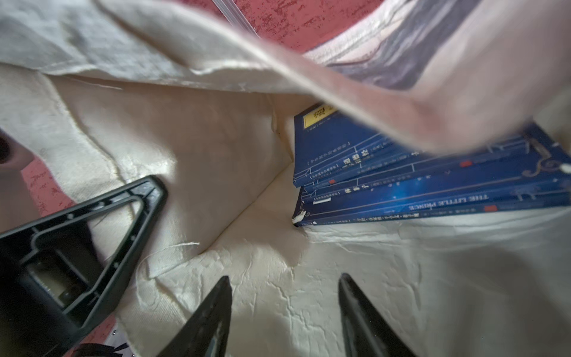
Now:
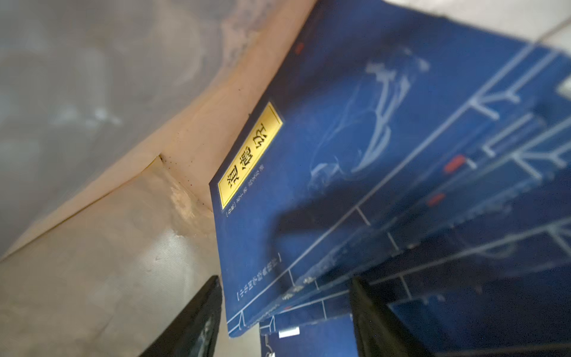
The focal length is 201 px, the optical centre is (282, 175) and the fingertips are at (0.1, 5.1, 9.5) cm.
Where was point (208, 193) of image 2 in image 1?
[291, 119]
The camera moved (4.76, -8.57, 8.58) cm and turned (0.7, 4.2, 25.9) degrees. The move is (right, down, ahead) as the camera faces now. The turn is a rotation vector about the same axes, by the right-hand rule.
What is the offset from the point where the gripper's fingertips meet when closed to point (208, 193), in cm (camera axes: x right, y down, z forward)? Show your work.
Match in image 1: (291, 119)
Lens distortion: small, but non-square pixels can throw off triangulation
Depth by eye ≈ 22.4 cm
Right of the camera ≈ -8.2 cm
Down from the camera ≈ 1.8 cm
From the fingertips = (right, down, depth) − fingertips = (-8.2, 1.8, 22.4) − (0.1, 5.1, 9.5) = (-8.3, -3.3, 12.9) cm
Between the fingers? no
